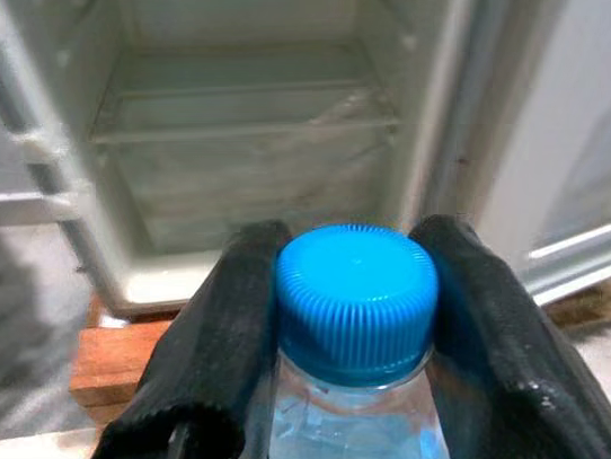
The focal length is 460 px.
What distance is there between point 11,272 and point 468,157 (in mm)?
946

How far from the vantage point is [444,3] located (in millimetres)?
413

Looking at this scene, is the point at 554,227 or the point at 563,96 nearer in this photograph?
the point at 563,96

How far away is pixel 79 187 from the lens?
19.45 inches

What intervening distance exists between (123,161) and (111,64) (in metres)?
0.157

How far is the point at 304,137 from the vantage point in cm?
57.4

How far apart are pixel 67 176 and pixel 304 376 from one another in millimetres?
470

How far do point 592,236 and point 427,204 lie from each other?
20.5 centimetres

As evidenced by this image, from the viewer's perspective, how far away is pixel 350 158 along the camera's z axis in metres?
0.607

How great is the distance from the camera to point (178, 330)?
0.204ft

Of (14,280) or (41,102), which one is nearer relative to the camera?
(41,102)

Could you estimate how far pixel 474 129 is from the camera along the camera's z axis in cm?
43.3

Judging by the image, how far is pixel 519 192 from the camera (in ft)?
1.457

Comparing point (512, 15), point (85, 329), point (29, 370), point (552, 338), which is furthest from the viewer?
point (29, 370)

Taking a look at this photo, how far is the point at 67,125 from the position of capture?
0.466m

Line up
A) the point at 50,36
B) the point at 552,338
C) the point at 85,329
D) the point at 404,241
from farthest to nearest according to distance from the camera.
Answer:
the point at 85,329
the point at 50,36
the point at 404,241
the point at 552,338

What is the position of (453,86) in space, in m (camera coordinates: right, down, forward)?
(0.144, -0.139, 0.436)

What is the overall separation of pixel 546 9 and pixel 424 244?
0.351m

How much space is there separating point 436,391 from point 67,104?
1.635ft

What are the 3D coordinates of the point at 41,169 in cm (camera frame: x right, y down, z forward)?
(-25.9, -5.9, 44.9)

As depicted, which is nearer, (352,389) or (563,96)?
(352,389)

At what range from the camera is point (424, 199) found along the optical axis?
1.789 feet

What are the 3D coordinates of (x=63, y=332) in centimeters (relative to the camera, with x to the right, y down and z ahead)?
(-45.8, 19.4, 88.1)
